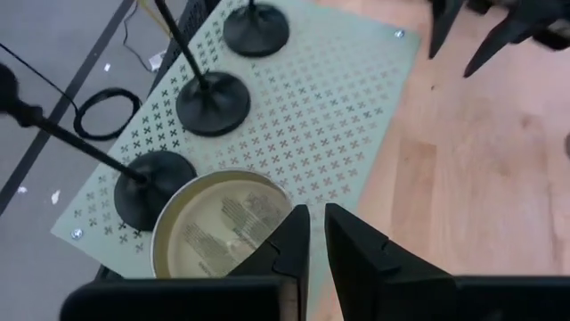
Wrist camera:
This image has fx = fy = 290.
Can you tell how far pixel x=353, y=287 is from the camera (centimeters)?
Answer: 7.5 cm.
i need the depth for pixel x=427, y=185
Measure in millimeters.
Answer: 376 mm.
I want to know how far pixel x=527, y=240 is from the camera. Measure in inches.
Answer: 13.6 in.
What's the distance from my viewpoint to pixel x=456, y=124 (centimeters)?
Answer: 40.6 cm.
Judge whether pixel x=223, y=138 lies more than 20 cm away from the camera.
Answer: Yes.
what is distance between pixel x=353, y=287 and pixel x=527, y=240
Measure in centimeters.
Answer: 39.0 cm.
